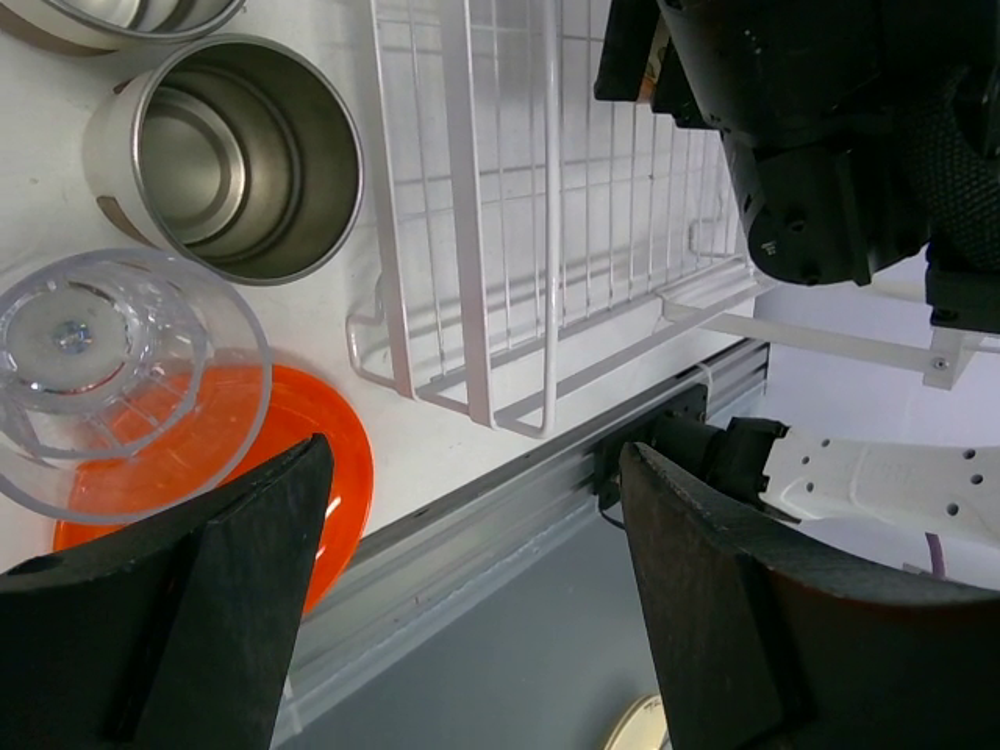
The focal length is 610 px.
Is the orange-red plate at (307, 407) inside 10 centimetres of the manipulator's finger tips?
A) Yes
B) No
B
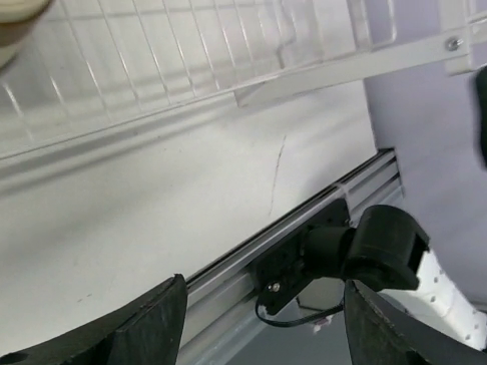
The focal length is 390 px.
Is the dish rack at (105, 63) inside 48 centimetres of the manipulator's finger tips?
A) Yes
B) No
A
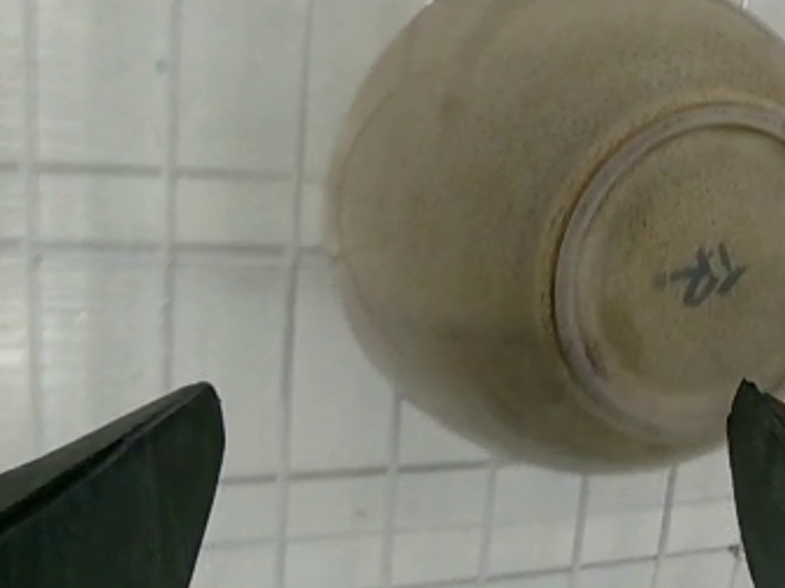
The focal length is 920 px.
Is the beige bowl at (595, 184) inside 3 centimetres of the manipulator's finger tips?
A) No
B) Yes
A
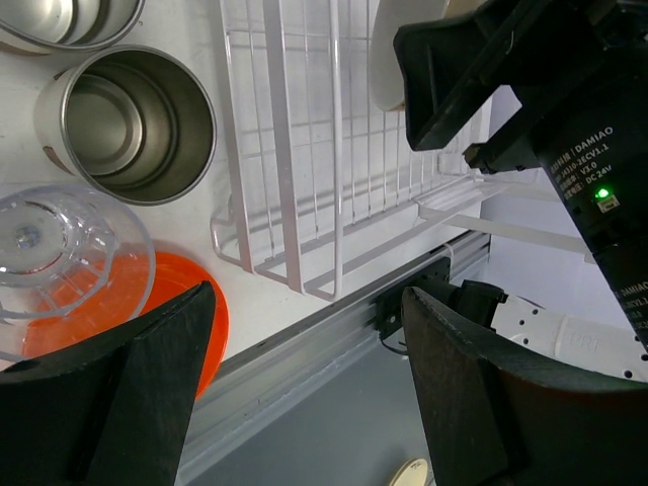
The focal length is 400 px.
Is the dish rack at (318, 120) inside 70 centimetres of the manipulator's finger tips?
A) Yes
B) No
A
